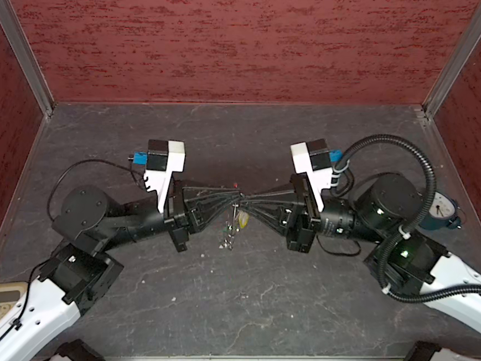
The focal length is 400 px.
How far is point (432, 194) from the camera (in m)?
0.428
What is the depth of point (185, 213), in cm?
52.9
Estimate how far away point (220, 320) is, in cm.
83.9
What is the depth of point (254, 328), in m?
0.831
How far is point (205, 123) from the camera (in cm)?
119.8
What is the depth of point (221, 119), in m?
1.209
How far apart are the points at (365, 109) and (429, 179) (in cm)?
85.8
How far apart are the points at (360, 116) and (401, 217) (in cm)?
77.8
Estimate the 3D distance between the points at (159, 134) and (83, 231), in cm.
71.5
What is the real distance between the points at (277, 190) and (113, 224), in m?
0.226
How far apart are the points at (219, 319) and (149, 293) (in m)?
0.163
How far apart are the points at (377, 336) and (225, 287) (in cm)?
32.8
